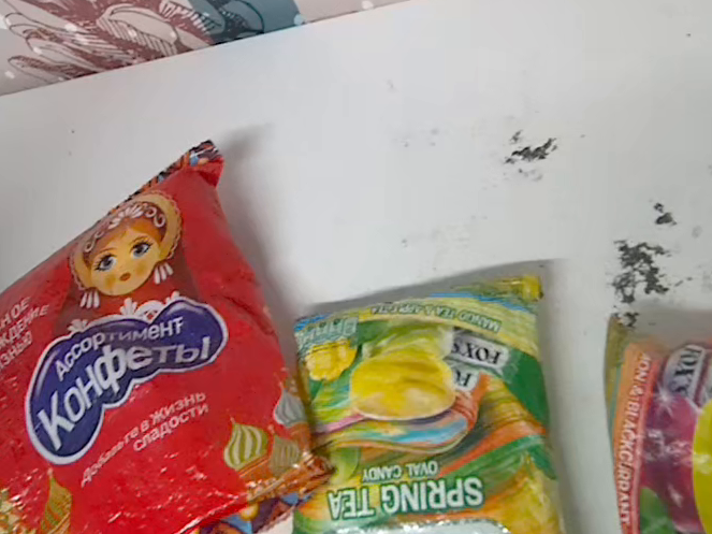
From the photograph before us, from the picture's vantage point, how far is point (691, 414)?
11.34 inches

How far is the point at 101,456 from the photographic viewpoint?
37.3 centimetres

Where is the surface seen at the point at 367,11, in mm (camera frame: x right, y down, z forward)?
(8, -179, 521)

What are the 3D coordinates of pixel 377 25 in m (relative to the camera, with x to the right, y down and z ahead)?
(0.015, -0.166, 0.511)

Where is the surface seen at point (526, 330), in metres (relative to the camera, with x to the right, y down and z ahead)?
(0.079, 0.025, 0.346)

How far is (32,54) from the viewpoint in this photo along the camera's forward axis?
25.62 inches

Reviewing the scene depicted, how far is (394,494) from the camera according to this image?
0.328 m

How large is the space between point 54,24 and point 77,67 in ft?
0.163

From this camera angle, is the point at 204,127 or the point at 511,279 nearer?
the point at 511,279

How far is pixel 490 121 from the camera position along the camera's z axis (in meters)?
0.434

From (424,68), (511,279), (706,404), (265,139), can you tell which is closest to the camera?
(706,404)

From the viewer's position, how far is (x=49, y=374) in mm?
405

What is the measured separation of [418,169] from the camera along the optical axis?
442 millimetres

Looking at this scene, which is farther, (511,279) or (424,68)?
(424,68)

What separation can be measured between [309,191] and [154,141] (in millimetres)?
161

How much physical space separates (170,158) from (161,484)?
10.21 inches

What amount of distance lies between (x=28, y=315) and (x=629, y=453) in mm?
325

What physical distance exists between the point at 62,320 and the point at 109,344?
39 mm

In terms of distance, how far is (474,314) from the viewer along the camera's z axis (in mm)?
355

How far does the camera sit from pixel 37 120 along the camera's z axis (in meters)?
0.635

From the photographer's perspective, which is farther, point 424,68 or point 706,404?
point 424,68

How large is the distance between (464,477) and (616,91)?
8.69 inches

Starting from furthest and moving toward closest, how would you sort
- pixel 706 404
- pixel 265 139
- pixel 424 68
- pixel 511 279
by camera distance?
pixel 265 139 → pixel 424 68 → pixel 511 279 → pixel 706 404
